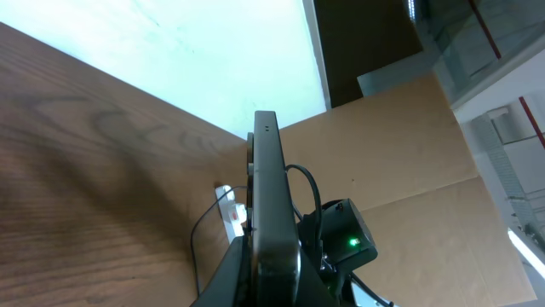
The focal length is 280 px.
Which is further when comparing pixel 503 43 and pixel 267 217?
pixel 503 43

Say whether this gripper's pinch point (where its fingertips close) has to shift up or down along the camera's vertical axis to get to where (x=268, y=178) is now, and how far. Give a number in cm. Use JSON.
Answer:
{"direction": "up", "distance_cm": 2.6}

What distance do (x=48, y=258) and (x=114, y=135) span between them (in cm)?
21.2

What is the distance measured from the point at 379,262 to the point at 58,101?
1.034 meters

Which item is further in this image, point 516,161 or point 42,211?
point 516,161

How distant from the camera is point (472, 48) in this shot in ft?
9.513

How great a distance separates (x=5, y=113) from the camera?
0.984ft

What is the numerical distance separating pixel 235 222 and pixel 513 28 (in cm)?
325.2

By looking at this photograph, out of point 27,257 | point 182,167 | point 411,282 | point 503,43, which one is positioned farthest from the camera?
point 503,43

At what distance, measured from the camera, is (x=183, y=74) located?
563mm

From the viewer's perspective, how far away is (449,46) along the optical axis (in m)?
3.138

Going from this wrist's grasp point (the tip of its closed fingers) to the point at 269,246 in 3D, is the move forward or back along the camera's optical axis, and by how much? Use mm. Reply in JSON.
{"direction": "back", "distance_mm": 30}

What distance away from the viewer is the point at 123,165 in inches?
17.47

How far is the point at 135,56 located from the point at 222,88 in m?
0.233

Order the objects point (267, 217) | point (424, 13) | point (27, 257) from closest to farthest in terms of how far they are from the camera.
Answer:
point (267, 217), point (27, 257), point (424, 13)

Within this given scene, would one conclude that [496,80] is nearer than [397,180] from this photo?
No

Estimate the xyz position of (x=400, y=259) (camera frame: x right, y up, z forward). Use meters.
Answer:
(0.450, -0.378, 0.983)

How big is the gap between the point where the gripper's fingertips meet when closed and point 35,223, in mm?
324

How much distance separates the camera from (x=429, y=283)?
943 mm

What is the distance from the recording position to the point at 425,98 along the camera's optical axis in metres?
1.010

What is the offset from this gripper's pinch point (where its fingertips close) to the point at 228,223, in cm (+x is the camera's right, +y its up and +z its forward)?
(-11.9, -14.6, 62.6)

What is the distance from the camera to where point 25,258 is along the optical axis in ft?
0.897

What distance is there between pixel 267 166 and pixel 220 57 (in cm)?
50.4

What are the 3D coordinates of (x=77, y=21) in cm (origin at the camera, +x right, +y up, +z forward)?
(-26.2, 17.6, 36.5)

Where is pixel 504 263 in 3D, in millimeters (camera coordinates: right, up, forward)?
(747, -355, 890)

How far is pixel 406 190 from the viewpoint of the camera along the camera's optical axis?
1.005 meters

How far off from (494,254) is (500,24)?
2748 millimetres
